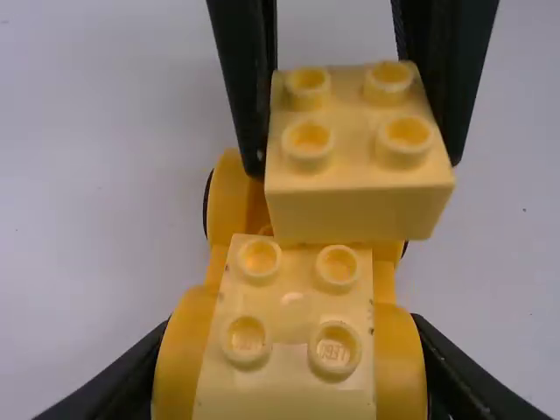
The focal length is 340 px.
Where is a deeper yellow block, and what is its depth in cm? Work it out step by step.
Position in the image: (359, 166)
Edges: (267, 157), (444, 148)
Apparent size = √((444 - 267)² + (157 - 148)²) = 177 px
Actual size ≈ 3.3 cm
Depth = focal length × actual size / apparent size = 340 × 3.3 / 177 = 6.3 cm
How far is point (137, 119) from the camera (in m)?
0.159
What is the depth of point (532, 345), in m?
0.102
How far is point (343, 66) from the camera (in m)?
0.076
